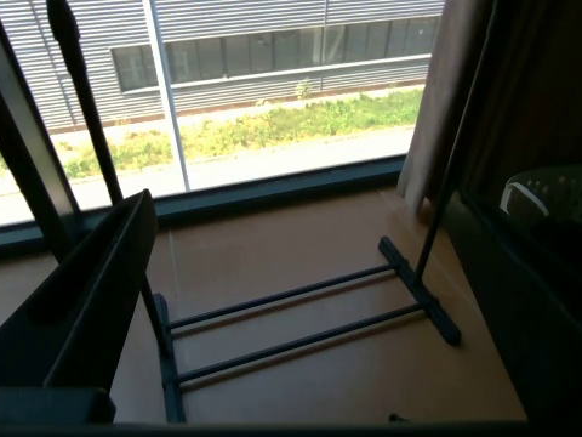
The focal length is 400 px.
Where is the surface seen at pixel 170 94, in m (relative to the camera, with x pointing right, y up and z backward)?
(-0.398, 0.411, -1.293)

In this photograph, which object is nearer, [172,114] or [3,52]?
[3,52]

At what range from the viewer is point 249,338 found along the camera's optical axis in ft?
3.934

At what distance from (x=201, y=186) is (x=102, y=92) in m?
0.489

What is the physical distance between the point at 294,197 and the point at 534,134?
34.13 inches

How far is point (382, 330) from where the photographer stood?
1234 mm

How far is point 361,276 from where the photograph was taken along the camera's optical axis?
4.500 ft

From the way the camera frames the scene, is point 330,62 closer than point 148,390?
No

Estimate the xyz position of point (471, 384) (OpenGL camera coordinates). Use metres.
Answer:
(0.499, -0.460, -1.113)

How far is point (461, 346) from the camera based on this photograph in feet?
3.938

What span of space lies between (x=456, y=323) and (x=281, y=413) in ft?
2.019

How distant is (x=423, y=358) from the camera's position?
1168 mm

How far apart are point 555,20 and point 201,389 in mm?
1416

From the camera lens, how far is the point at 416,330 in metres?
1.238

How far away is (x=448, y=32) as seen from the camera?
3.726 ft

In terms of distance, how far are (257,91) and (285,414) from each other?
40.06 inches

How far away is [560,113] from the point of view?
125.2 cm

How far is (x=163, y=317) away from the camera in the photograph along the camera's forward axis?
119.8 centimetres

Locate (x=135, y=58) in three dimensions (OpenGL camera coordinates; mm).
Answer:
(-479, 491, -1198)

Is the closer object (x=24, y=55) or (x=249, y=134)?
(x=24, y=55)

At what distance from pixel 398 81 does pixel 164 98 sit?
862 mm
